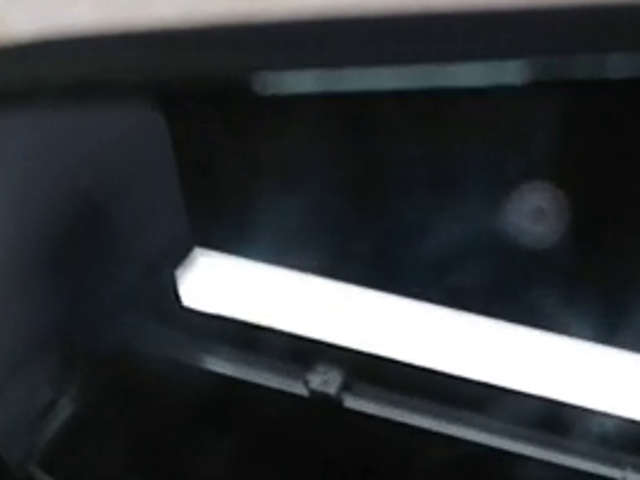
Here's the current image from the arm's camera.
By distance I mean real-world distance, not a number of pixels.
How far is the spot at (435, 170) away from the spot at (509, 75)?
Roughly 2.1 cm.
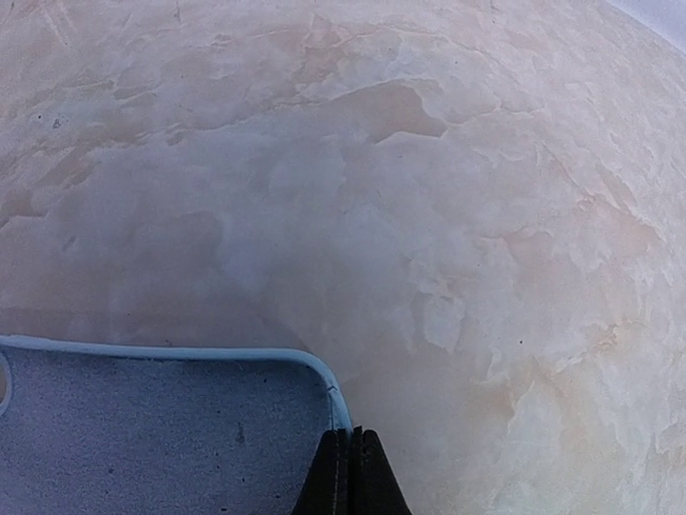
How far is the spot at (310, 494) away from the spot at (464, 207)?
Roughly 10.2 cm.
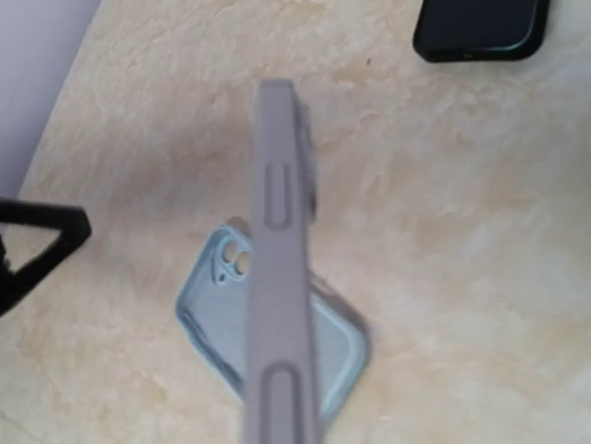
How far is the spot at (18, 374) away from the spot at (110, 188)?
Roughly 22.3 cm.
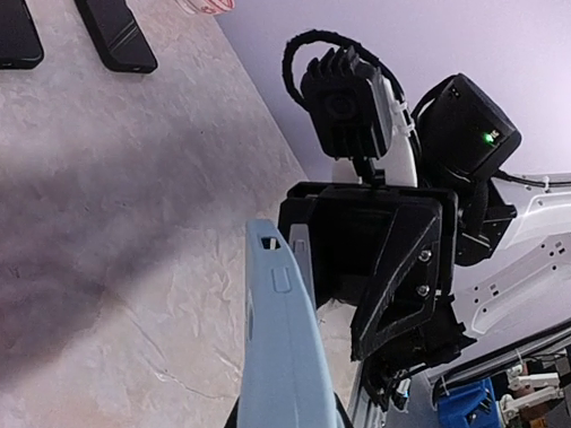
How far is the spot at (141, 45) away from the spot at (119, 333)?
Roughly 29.1 cm.
